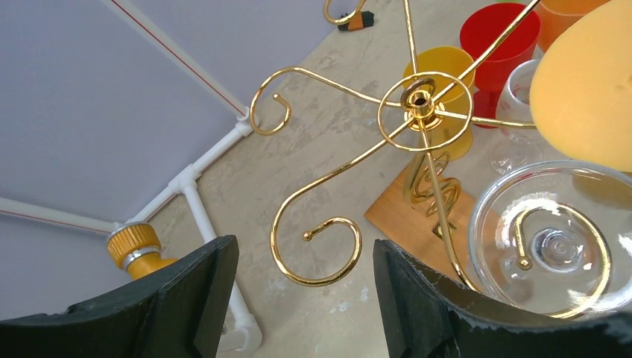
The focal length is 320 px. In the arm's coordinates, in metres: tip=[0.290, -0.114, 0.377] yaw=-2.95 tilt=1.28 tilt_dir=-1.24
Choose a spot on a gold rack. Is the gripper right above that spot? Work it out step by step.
Gold rack: at (419, 104)
Where the gripper would land: (416, 292)
Gap right in the image ~ 0.057 m
Gap up in the image ~ 0.082 m
Image right, in the arm's axes = (cos(yaw), sin(yaw)) = (cos(-2.95), sin(-2.95)) = (-0.982, -0.190)
Image up, in the arm's axes = (-sin(yaw), cos(yaw)) = (0.190, -0.982)
Move = gap right * image right + gap up * image up = 0.057 * (-0.982, -0.190) + 0.082 * (0.190, -0.982) = (-0.040, -0.091) m
New position = tip + move = (0.290, -0.114) + (-0.040, -0.091) = (0.250, -0.205) m
Length of the move = sqrt((-0.040)**2 + (-0.091)**2) = 0.099 m
Lined up (within 0.02 m)? 0.099 >= 0.02, so no
